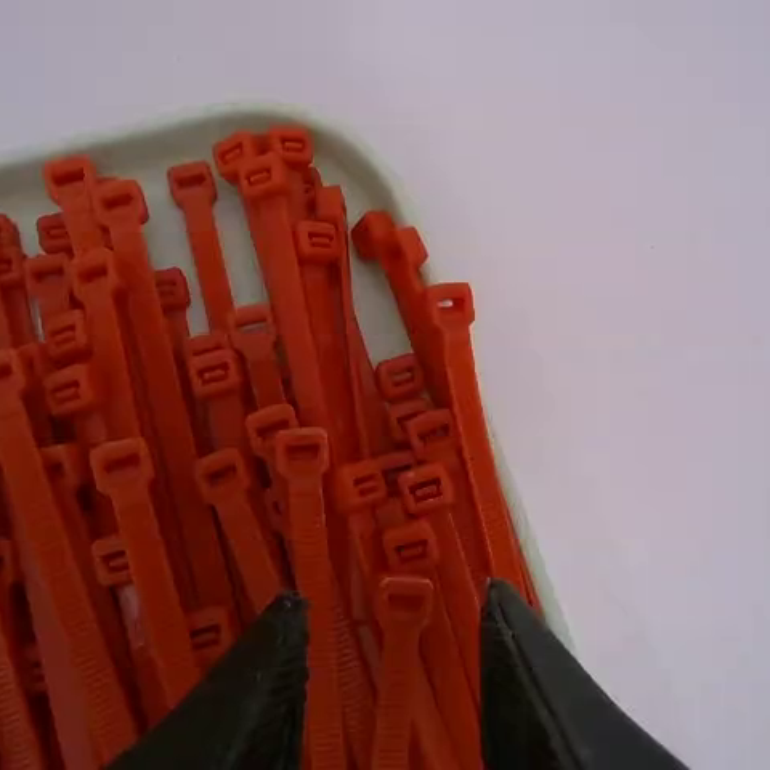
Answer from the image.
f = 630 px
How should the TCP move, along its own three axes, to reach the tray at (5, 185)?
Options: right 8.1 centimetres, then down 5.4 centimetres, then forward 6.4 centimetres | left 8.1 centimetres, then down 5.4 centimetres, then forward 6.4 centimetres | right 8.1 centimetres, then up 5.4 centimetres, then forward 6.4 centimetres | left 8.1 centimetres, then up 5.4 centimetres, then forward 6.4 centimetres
left 8.1 centimetres, then up 5.4 centimetres, then forward 6.4 centimetres

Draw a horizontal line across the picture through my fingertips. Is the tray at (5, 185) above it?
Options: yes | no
yes

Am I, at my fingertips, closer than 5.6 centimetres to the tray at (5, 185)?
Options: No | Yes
No

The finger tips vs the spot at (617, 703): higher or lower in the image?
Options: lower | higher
higher

